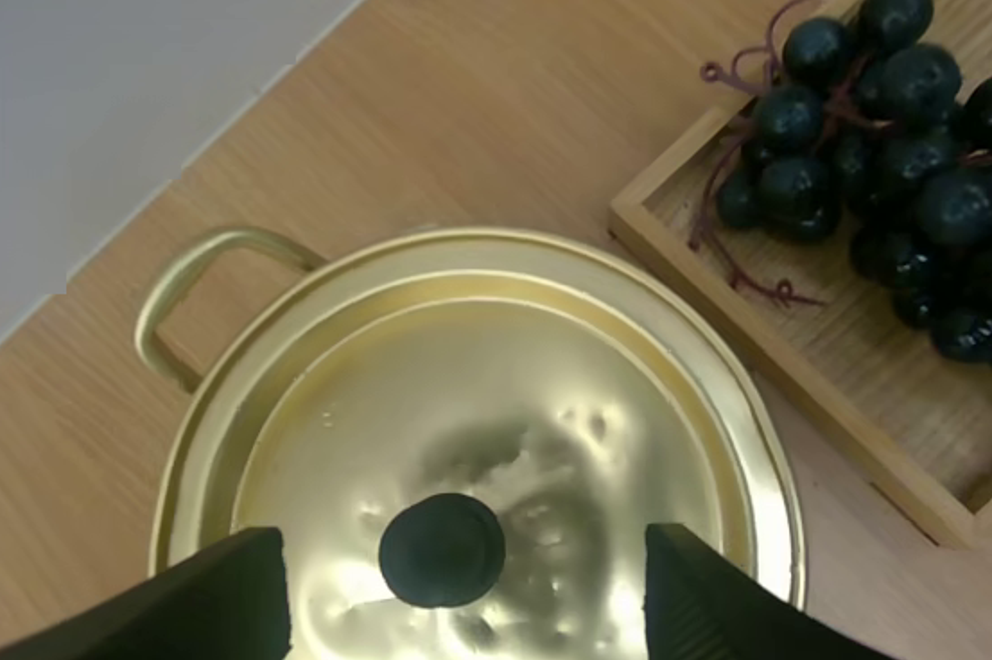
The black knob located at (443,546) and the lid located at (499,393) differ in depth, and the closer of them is the black knob.
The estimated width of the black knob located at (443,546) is 28 mm.
